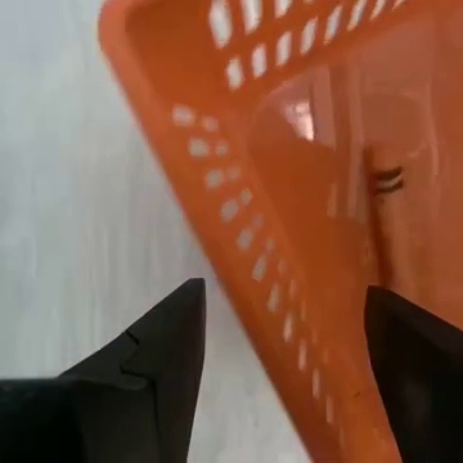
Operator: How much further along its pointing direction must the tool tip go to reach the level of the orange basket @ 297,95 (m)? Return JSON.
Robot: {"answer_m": 0.033}
